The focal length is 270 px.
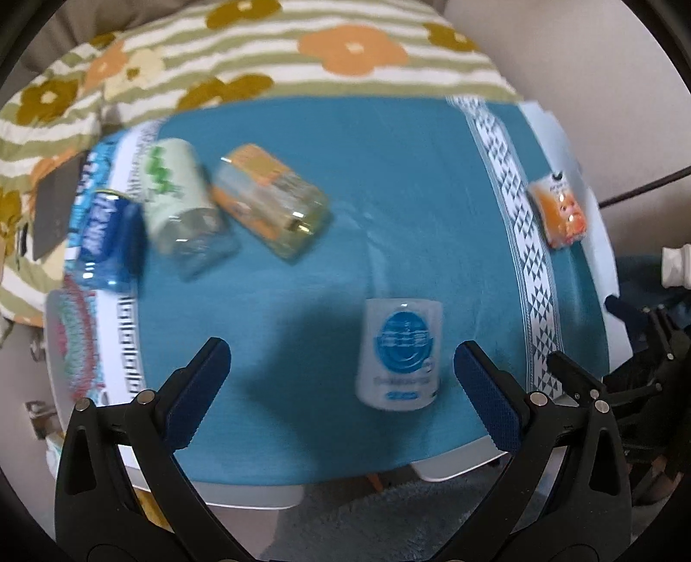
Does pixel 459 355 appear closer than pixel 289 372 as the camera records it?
Yes

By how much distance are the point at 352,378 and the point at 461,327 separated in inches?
4.08

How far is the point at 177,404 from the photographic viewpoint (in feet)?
0.200

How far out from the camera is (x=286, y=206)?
0.541 ft

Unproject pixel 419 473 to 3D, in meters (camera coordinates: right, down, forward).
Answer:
(0.068, 0.180, 0.178)

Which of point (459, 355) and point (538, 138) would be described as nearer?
point (459, 355)

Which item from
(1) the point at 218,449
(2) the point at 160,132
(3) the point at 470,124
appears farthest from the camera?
(3) the point at 470,124

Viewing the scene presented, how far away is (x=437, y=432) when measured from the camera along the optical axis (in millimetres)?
189

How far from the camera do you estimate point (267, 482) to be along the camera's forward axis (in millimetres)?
167

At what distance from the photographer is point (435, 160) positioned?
0.819 feet

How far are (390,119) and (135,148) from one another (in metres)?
0.304

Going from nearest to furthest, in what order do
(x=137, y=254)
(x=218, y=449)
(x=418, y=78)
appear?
1. (x=218, y=449)
2. (x=137, y=254)
3. (x=418, y=78)

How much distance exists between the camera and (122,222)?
16.5 centimetres

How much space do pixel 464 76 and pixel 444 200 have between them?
1.877 ft

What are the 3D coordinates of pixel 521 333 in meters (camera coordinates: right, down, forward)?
(0.177, 0.064, 0.217)

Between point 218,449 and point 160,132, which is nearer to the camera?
point 218,449

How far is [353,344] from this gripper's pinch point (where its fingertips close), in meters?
0.077

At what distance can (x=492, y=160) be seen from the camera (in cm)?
26.1

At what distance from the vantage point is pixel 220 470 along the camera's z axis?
0.165 metres

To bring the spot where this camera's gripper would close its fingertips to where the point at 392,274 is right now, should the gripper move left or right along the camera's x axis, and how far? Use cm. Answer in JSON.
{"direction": "right", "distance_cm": 4.1}

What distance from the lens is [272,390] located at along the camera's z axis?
0.189 m

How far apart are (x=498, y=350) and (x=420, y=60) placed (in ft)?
2.298

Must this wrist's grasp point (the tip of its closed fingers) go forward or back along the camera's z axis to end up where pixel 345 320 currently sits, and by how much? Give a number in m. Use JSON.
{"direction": "forward", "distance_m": 0.076}

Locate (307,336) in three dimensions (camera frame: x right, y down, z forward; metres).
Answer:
(-0.028, 0.052, 0.201)

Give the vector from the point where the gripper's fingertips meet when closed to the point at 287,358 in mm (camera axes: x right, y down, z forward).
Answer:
(-43, 34, 65)

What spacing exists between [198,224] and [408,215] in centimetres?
17.5

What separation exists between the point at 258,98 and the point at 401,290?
49.6 cm
